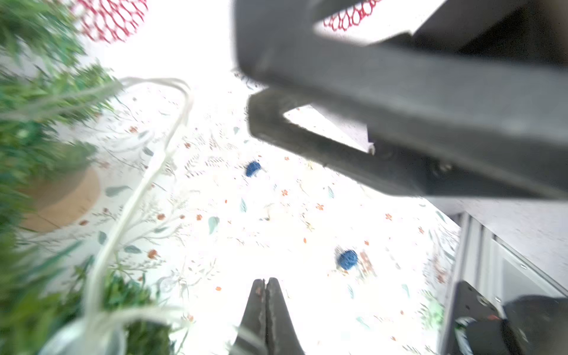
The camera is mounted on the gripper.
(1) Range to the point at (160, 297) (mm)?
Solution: 246
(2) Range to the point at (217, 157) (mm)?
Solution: 392
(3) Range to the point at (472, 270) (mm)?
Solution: 402
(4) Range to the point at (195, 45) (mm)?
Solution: 504
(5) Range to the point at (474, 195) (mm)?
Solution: 67
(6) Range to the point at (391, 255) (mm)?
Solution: 371
